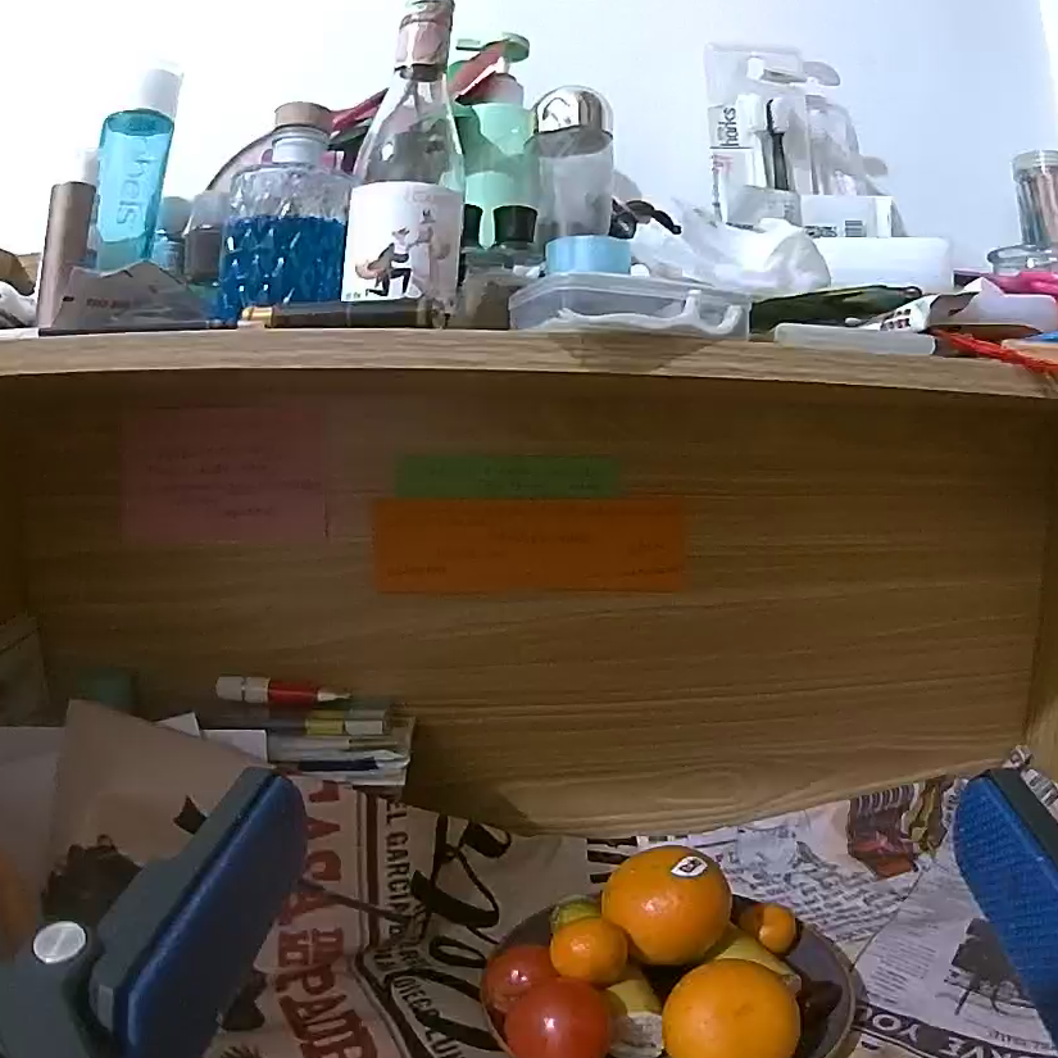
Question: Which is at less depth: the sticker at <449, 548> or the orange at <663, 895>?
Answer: the orange

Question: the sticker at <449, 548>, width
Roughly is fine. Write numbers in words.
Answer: two inches

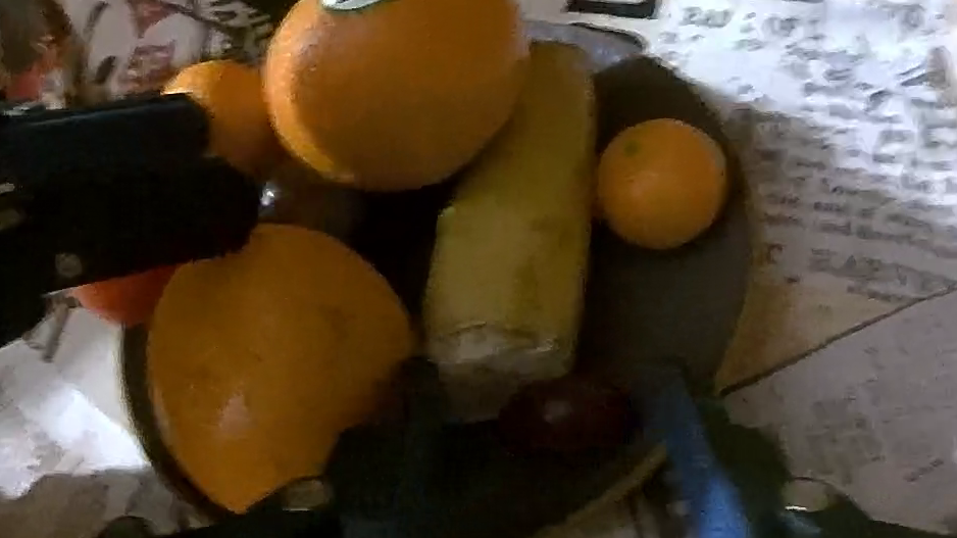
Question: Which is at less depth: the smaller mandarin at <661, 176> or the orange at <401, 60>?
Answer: the orange

